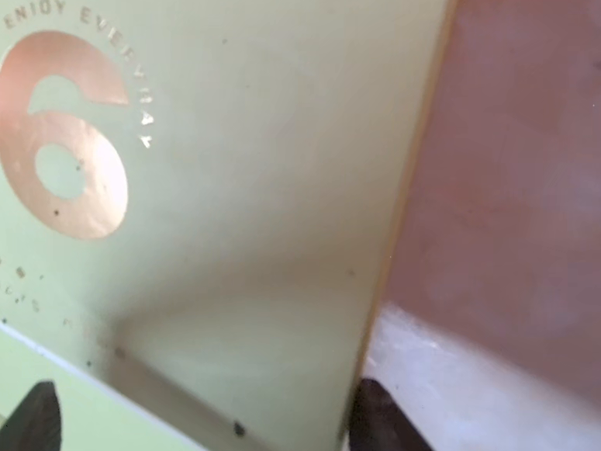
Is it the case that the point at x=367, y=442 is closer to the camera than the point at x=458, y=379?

yes

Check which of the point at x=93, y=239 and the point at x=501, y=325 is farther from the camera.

the point at x=501, y=325

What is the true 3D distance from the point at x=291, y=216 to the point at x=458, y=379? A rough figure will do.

63 millimeters

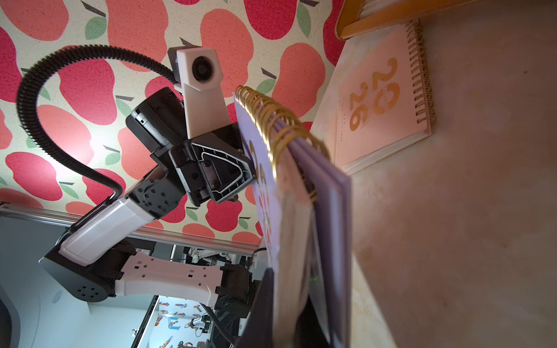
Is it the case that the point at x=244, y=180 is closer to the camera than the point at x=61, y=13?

yes

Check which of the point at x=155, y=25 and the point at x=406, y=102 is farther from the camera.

the point at x=155, y=25

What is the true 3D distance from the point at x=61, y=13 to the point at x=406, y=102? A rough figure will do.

709 millimeters

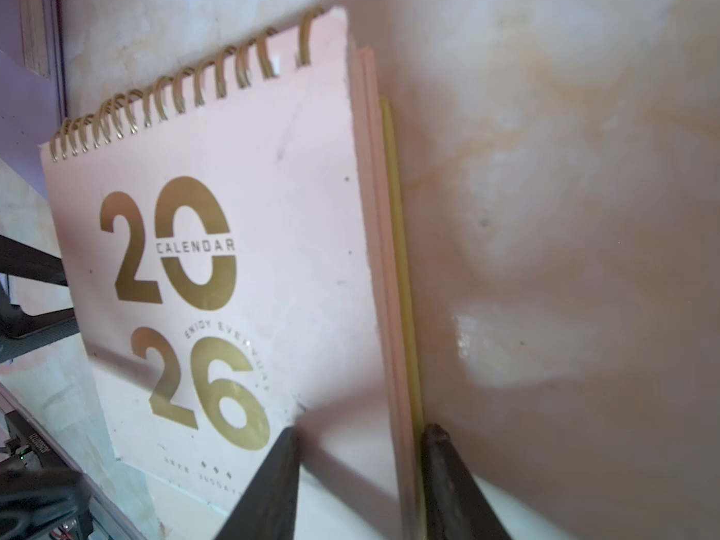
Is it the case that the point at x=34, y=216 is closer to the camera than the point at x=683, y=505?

no

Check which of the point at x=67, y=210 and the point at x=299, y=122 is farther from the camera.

the point at x=67, y=210

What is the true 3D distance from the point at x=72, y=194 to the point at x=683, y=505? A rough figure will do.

196 millimeters

